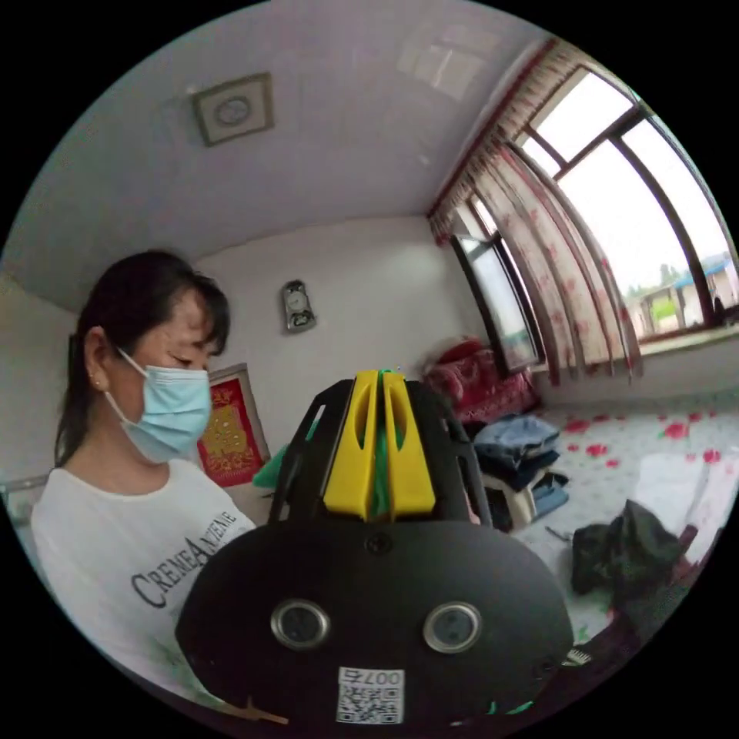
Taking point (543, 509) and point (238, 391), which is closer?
point (543, 509)

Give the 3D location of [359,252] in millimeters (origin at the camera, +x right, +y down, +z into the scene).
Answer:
(-150, -1610, 2549)

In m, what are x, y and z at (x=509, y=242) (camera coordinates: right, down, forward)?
(1.493, -1.472, 1.817)

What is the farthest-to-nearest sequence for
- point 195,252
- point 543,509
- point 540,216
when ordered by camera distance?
1. point 195,252
2. point 540,216
3. point 543,509

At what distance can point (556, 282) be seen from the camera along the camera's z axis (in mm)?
1531

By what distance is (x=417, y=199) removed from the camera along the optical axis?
241.3cm

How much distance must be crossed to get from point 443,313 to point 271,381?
2.219m

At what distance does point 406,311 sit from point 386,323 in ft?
0.974

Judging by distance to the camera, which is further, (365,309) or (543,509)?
(365,309)

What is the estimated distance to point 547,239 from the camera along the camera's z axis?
4.703 ft

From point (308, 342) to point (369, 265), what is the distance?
1227 mm

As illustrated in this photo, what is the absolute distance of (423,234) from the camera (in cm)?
273.4

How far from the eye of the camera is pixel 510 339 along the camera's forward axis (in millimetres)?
2171

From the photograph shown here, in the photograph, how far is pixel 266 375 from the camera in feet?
7.502

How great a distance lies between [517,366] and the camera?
2096mm

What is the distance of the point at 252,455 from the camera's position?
2.426m

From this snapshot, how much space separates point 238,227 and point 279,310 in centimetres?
126.3

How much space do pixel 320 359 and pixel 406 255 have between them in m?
1.772

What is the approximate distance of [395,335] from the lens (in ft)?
8.228

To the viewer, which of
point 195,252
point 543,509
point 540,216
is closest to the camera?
point 543,509

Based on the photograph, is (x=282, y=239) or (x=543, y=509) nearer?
(x=543, y=509)

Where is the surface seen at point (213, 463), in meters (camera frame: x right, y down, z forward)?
(-2.085, 1.118, 2.315)

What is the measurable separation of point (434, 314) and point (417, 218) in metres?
1.642
